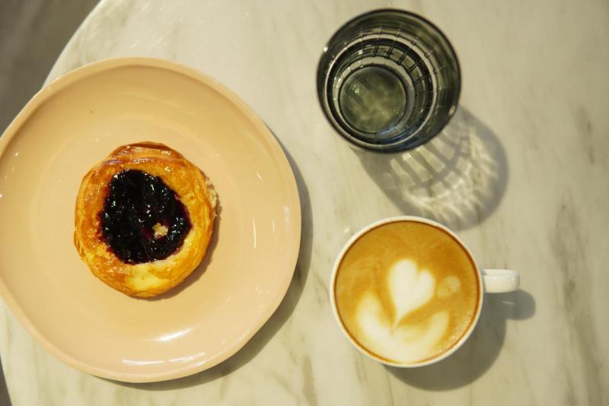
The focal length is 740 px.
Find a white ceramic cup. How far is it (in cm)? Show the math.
Location: (483, 286)
Edges: (330, 292), (518, 284)
Size in pixels = sqrt((518 - 330)**2 + (292 - 284)**2) = 188 px
Physical size ~ 11.3 cm
Depth = focal length * physical size / size in pixels = 740 * 11.3 / 188 = 44.5 cm
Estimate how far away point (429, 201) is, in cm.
48.5
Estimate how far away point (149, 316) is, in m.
0.470
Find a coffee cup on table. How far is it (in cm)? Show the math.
Location: (410, 290)
Edges: (330, 292), (517, 287)
Size in pixels = sqrt((517 - 330)**2 + (292 - 287)**2) = 187 px
Physical size ~ 11.4 cm
Depth = focal length * physical size / size in pixels = 740 * 11.4 / 187 = 45.1 cm
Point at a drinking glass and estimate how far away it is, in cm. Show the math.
Location: (388, 80)
Edges: (318, 82), (460, 77)
Size in pixels = sqrt((460 - 318)**2 + (82 - 77)**2) = 142 px
Physical size ~ 8.9 cm
Depth = focal length * physical size / size in pixels = 740 * 8.9 / 142 = 46.4 cm
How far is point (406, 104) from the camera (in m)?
0.477
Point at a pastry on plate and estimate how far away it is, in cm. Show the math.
Location: (144, 218)
Edges: (127, 293), (161, 144)
Size in pixels = sqrt((161 - 127)**2 + (293 - 144)**2) = 153 px
Physical size ~ 9.5 cm
Depth = focal length * physical size / size in pixels = 740 * 9.5 / 153 = 45.9 cm
